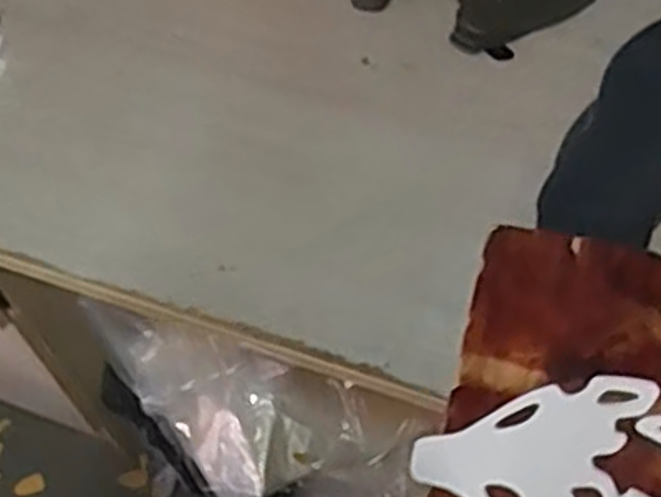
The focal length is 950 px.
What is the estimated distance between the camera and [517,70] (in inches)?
34.64

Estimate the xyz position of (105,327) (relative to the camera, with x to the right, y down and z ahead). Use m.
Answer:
(-0.263, 0.092, 1.110)

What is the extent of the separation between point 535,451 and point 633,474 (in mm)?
58

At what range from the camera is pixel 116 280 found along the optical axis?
0.797 metres

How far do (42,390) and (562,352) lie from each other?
1.097 meters

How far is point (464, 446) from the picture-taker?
56.2 cm

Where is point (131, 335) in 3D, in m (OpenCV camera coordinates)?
(-0.234, 0.103, 1.116)

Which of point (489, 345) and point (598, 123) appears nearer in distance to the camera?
point (489, 345)

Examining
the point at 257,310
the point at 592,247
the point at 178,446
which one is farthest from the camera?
the point at 178,446

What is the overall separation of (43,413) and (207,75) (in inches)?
32.48

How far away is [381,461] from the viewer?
112.3 cm

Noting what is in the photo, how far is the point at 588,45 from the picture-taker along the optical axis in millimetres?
877

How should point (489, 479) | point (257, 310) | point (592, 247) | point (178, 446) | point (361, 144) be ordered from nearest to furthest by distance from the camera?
point (489, 479)
point (592, 247)
point (257, 310)
point (361, 144)
point (178, 446)

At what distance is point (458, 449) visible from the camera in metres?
0.561

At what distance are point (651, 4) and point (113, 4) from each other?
520mm

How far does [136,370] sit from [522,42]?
1.920ft

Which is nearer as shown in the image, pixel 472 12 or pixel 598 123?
pixel 598 123

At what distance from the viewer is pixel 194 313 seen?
0.779m

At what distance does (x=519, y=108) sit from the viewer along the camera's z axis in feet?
2.772

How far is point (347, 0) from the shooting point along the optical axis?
0.934 meters

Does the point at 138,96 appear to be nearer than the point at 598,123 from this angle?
No

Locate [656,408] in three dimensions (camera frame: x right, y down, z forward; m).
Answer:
(0.199, 0.097, 0.567)

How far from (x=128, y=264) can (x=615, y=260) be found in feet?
1.349
